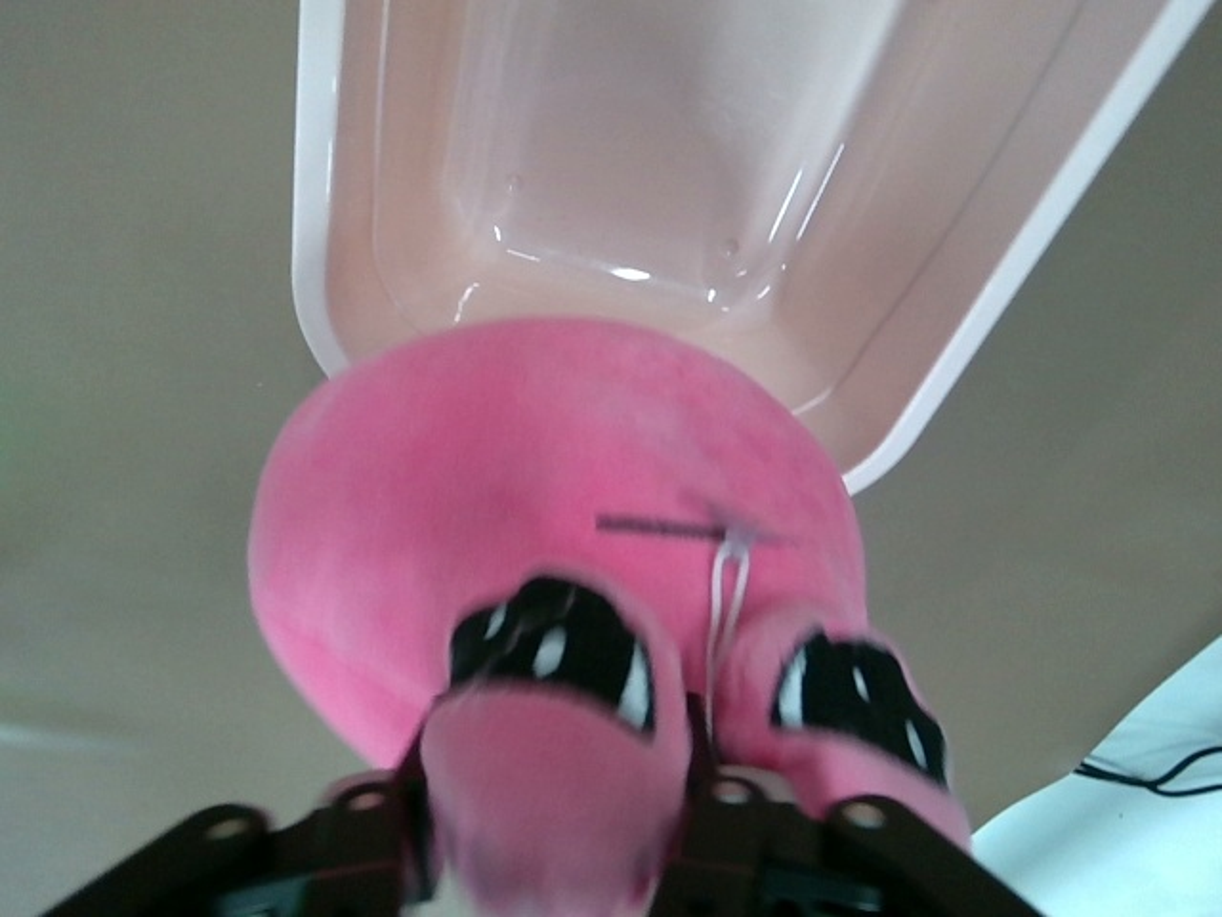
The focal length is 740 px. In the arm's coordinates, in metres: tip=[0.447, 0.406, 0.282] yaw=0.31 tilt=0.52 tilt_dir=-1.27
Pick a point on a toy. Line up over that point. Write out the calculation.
Toy: pixel (531, 530)
Where the gripper would land: (589, 265)
Offset right in the image ≈ -0.009 m
Offset up in the image ≈ 0.028 m (measured in the arm's xy plane; from this camera angle, the point appears below the landing spot)
Image right, in the arm's axes = (cos(yaw), sin(yaw)) = (cos(0.31), sin(0.31)) = (0.952, 0.305)
Image up, in the arm's axes = (-sin(yaw), cos(yaw)) = (-0.305, 0.952)
Move = offset right * image right + offset up * image up = -0.009 * (0.952, 0.305) + 0.028 * (-0.305, 0.952) = (-0.017, 0.024) m
New position = tip + move = (0.447, 0.406) + (-0.017, 0.024) = (0.430, 0.430) m
Length of the move = sqrt((-0.017)^2 + 0.024^2) = 0.029 m
Lined up before moving (within 0.02 m)? 0.029 >= 0.02, so no
